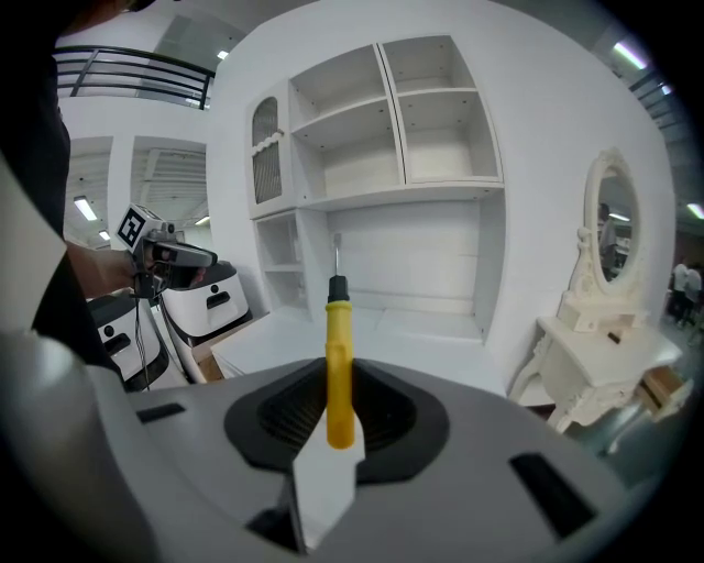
Query: Answer this for the image: the surface at column 304, row 329 closer to the camera than the surface at column 243, row 163? Yes or no?
Result: Yes
Query: If I'm looking through this camera, how far away is the surface at column 239, row 165? I need it in cm.
Result: 97.7 cm
Query: Is a screwdriver visible? Yes or no?
Result: Yes
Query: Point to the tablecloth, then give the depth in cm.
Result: Can't see any tablecloth
